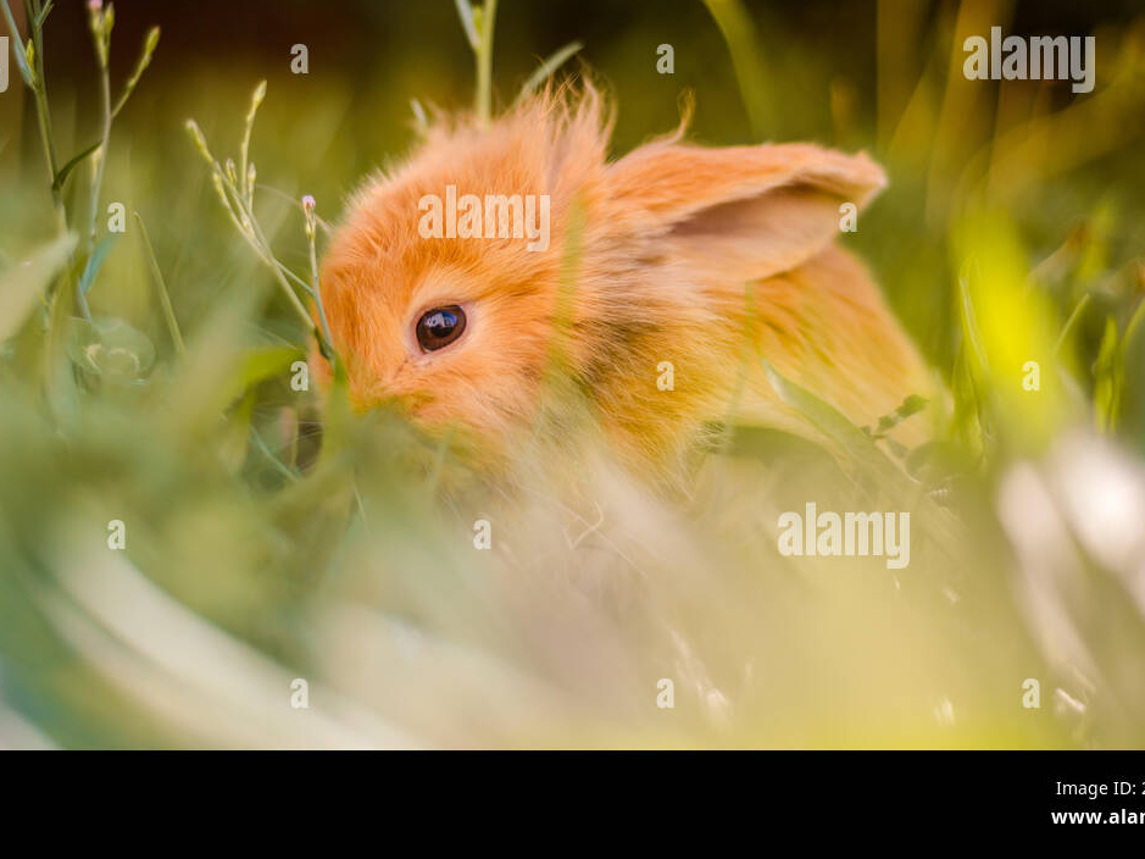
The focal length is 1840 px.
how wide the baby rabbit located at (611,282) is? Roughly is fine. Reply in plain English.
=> The baby rabbit located at (611,282) has a width of 78 mm.
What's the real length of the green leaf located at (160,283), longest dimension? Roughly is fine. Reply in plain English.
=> Measured end to end, the green leaf located at (160,283) is approximately 32 mm.
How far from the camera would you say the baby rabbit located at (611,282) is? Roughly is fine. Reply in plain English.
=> The estimated depth of the baby rabbit located at (611,282) from the camera is 401 mm.
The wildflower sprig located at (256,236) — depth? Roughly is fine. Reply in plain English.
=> Measured from the camera, the wildflower sprig located at (256,236) is 394 mm away.
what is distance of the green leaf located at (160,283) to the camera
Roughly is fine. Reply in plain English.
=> Measured from the camera, the green leaf located at (160,283) is 403 mm away.
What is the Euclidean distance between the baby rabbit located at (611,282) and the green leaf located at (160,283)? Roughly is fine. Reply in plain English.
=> Going straight from the baby rabbit located at (611,282) to the green leaf located at (160,283) covers 99 mm.
